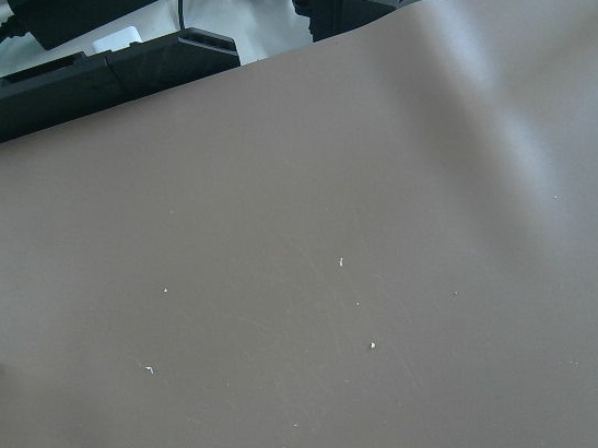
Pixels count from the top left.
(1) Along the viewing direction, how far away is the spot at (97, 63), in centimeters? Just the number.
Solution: 42.1
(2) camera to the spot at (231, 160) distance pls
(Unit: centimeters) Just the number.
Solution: 44.8
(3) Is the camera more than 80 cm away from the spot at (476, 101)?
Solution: No
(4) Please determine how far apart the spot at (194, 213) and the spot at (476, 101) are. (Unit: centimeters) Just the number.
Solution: 27.0
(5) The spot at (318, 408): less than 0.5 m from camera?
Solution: Yes
